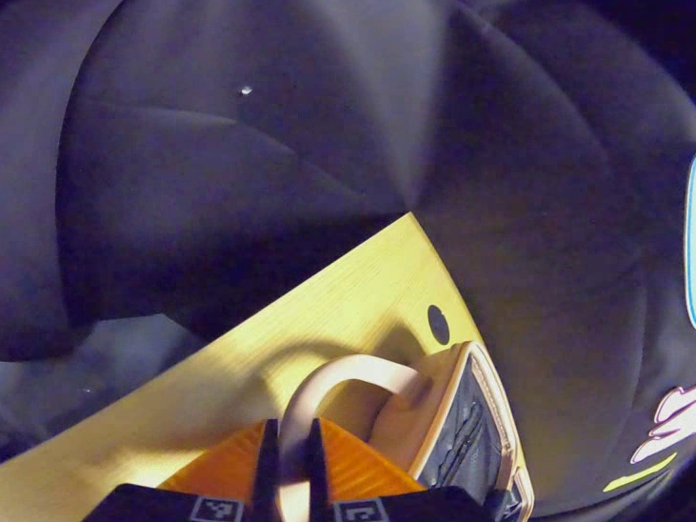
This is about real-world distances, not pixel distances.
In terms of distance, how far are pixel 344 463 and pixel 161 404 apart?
104mm

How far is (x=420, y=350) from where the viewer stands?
1.016ft

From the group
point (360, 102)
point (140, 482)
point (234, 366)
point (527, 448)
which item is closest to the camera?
point (140, 482)

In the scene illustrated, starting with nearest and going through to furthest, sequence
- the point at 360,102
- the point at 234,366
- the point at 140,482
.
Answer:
the point at 140,482, the point at 234,366, the point at 360,102

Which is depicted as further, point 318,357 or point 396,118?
point 396,118

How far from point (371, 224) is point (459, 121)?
21.2 centimetres

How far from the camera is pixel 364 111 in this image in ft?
0.975

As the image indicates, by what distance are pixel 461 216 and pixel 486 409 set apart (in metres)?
0.259

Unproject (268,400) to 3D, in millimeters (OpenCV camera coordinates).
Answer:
(-47, 98, 165)

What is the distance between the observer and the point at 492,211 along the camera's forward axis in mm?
338

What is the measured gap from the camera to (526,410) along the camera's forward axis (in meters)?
0.403

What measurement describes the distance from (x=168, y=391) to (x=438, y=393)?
0.160 m

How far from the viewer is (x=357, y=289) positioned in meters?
0.280

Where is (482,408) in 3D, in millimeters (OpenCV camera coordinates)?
(128, 144, 227)

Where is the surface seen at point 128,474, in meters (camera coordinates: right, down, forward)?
(-0.105, 0.122, 0.085)

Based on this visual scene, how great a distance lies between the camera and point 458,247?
1.319ft

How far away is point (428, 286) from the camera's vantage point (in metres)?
0.377

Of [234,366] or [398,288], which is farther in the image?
[398,288]

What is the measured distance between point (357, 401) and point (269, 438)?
0.121 meters

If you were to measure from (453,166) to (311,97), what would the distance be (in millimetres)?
186

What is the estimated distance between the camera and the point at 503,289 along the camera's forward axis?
1.219 ft

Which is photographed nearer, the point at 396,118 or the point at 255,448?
the point at 255,448

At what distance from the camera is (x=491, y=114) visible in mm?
266
